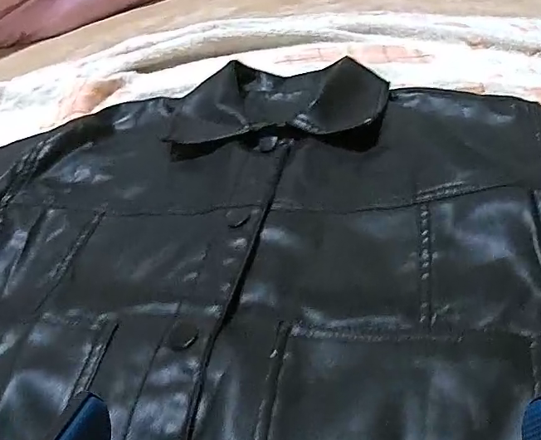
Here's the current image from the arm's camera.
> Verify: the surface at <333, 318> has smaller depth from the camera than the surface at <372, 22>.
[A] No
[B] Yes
[B] Yes
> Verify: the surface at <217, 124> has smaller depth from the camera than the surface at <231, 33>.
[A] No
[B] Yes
[B] Yes
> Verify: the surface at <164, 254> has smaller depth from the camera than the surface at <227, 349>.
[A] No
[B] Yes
[A] No
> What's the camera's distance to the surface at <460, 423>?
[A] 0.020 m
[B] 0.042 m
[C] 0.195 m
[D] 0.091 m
[C] 0.195 m
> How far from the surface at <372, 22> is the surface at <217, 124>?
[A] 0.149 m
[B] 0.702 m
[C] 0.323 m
[C] 0.323 m
